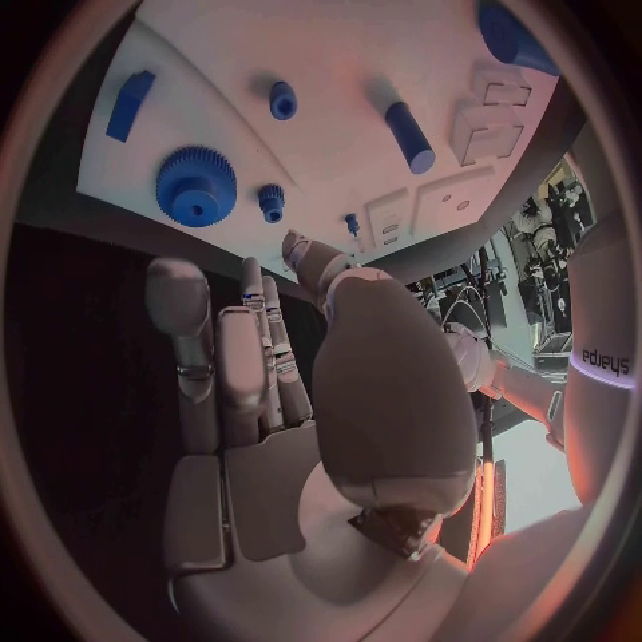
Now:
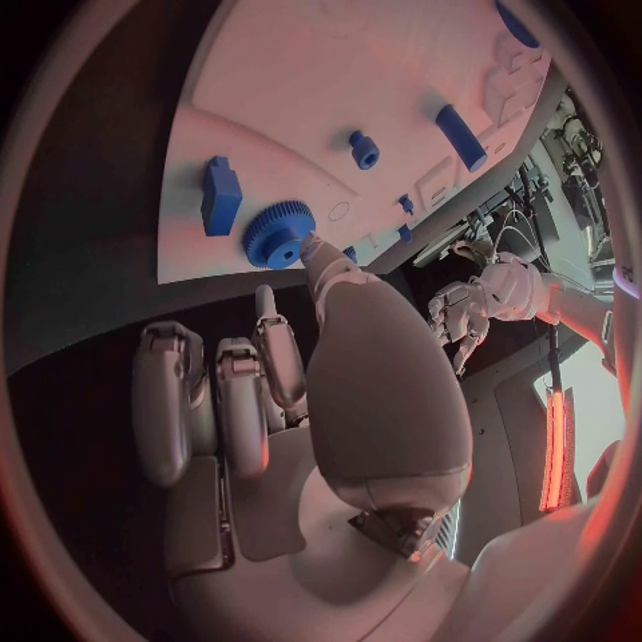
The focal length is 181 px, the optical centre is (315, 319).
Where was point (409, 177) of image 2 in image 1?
[357, 190]
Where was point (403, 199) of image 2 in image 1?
[349, 218]
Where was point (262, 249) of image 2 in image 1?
[173, 189]
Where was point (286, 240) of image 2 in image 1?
[197, 188]
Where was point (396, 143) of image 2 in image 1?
[334, 124]
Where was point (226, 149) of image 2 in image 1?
[156, 66]
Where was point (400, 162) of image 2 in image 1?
[342, 157]
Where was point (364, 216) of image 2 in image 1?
[301, 216]
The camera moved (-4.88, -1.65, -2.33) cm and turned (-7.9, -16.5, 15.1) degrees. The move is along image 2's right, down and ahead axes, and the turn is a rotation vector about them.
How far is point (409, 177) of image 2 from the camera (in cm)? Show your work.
In image 1: (357, 190)
Lens distortion: too large to triangulate
Estimated depth ≈ 15.6 cm
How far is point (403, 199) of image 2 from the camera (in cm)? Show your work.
In image 1: (349, 218)
Lens distortion: too large to triangulate
Estimated depth ≈ 19.2 cm
